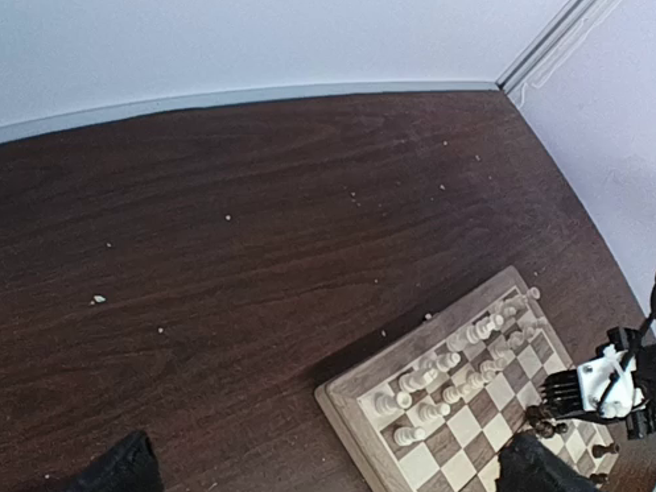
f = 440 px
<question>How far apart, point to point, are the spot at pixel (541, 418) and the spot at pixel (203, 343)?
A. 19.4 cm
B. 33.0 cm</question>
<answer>B. 33.0 cm</answer>
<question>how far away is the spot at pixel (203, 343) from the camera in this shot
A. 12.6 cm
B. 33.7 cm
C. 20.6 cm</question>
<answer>B. 33.7 cm</answer>
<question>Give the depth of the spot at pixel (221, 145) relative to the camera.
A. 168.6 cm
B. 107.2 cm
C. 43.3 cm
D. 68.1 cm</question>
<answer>C. 43.3 cm</answer>
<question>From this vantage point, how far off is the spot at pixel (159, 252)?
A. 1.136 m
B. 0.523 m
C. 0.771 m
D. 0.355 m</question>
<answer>D. 0.355 m</answer>
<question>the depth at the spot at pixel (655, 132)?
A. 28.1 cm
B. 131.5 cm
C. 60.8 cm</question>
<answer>C. 60.8 cm</answer>
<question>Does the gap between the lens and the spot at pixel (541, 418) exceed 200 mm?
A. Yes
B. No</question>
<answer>A. Yes</answer>
